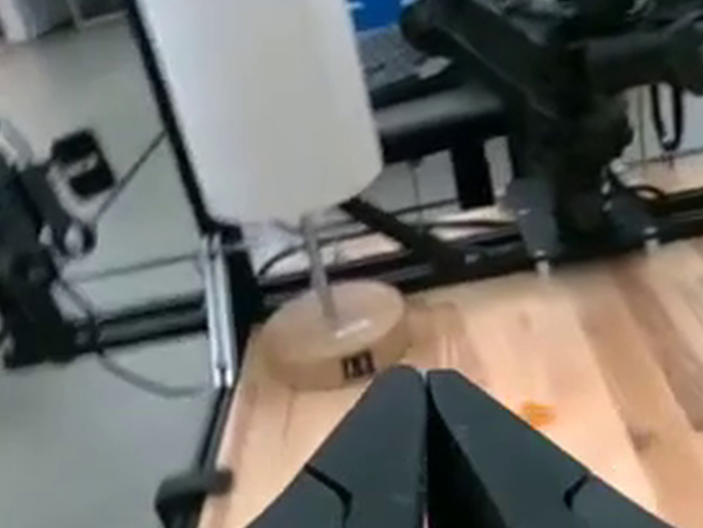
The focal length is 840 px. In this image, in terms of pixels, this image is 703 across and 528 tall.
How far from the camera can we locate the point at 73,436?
239.6 cm

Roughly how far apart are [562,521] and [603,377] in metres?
0.633

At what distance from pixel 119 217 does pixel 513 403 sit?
3472 millimetres

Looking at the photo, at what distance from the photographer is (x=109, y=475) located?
2182 millimetres

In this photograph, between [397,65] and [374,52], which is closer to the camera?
[397,65]

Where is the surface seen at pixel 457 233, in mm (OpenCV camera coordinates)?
(120, -35, 951)

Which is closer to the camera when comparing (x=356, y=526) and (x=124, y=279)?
(x=356, y=526)

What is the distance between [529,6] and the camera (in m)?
0.805

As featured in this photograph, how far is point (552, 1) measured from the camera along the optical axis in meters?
0.776

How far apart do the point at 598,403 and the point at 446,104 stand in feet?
2.225

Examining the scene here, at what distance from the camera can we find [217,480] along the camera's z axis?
65.2 cm

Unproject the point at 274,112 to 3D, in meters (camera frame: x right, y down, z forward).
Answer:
(-0.059, -0.115, 0.633)

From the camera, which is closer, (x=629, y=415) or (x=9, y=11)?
(x=629, y=415)

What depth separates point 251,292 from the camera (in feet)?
2.857

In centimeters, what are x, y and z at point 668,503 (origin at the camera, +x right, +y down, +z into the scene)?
(20.2, 15.3, 53.3)

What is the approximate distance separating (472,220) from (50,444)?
5.985 ft

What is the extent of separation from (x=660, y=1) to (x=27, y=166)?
0.547 m

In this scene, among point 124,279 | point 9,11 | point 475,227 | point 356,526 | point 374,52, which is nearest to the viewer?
point 356,526

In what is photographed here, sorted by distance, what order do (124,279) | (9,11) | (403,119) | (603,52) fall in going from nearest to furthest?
(603,52) < (403,119) < (124,279) < (9,11)

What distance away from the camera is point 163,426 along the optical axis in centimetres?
232.8

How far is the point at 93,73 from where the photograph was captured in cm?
505.9

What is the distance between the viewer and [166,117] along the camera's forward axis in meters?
0.754
